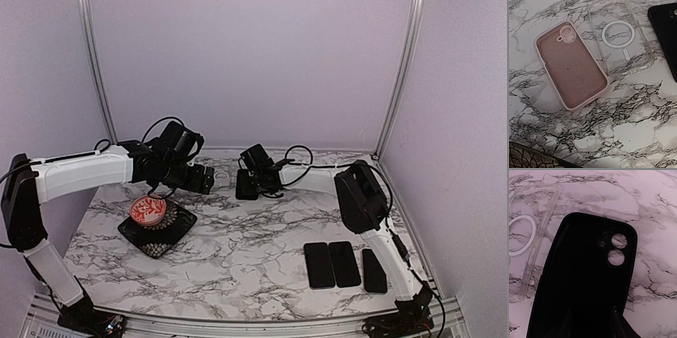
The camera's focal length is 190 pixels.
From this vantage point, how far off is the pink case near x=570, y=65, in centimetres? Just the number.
30.1
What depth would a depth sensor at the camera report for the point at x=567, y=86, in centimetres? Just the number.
29.0
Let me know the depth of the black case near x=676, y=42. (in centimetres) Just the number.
27.7
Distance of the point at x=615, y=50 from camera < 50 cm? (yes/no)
yes
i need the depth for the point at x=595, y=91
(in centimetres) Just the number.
27.8
